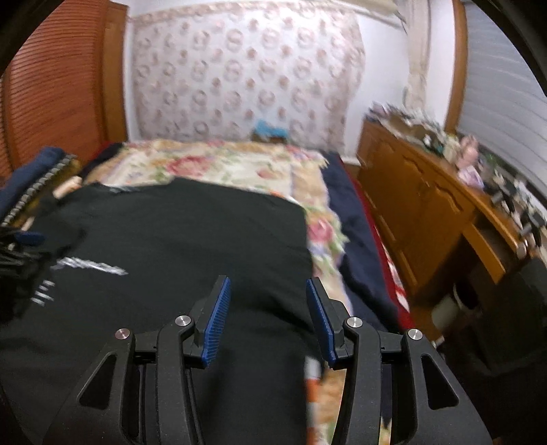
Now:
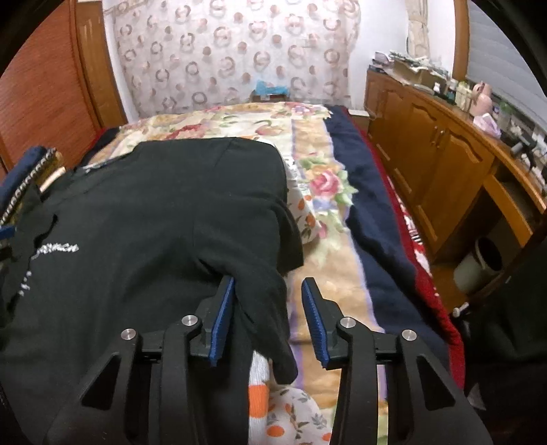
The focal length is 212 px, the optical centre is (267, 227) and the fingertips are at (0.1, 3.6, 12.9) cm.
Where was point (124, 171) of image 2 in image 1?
[156, 201]
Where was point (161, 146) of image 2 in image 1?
[190, 184]
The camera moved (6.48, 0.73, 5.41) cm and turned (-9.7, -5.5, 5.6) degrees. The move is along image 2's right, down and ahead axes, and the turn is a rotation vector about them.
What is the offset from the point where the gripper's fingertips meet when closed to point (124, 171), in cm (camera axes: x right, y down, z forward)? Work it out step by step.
Same point in image 1: (156, 201)
Lens distortion: too large to triangulate
Estimated depth ≈ 23.5 cm
Right of the camera ≈ -19.5 cm
Down from the camera ≈ -7.7 cm
From the fingertips = (right, down, depth) - fingertips = (-19.5, -7.7, 23.5) - (0.1, 3.6, 12.9) = (-19.6, -11.3, 10.6) cm
Between the fingers? no
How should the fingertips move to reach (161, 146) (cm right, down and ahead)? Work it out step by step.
Same point in image 1: (190, 184)
Lens distortion: too large to triangulate
Estimated depth ≈ 25.8 cm
Right of the camera ≈ -14.9 cm
Down from the camera ≈ -11.5 cm
From the fingertips = (right, down, depth) - fingertips = (-14.9, -11.5, 25.8) - (0.1, 3.6, 12.9) = (-15.0, -15.1, 12.9) cm
Between the fingers? no
